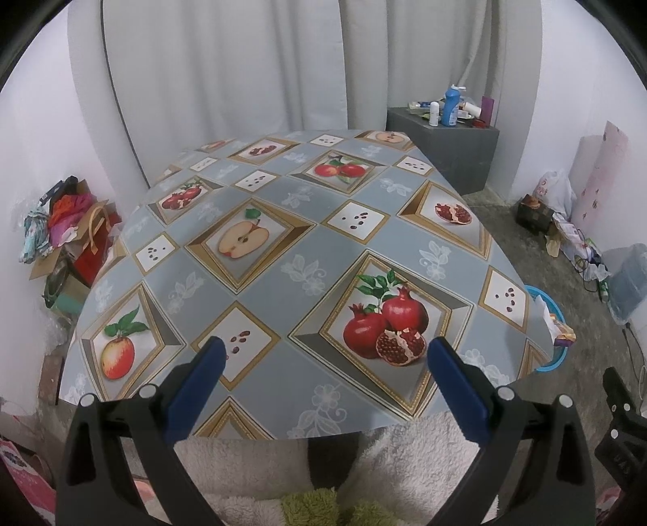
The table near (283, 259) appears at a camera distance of 29cm.
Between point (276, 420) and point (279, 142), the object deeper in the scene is point (279, 142).
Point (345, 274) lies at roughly 27cm from the camera.
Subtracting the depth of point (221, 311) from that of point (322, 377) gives -5cm.
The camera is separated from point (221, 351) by 11cm.
